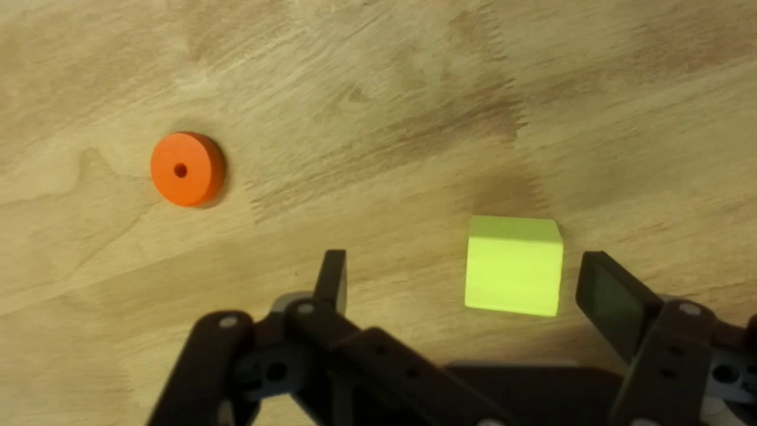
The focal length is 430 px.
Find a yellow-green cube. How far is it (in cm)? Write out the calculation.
Pixel: (514, 265)
Edges: (466, 262), (562, 269)
Span in the image = √((562 - 466)² + (269 - 262)²) = 96 px
Actual span ≈ 3.4 cm
Depth = focal length · actual span / span in the image = 430 · 3.4 / 96 = 15.2 cm
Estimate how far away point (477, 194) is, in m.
0.189
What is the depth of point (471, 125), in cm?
18.6
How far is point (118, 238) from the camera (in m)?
0.239
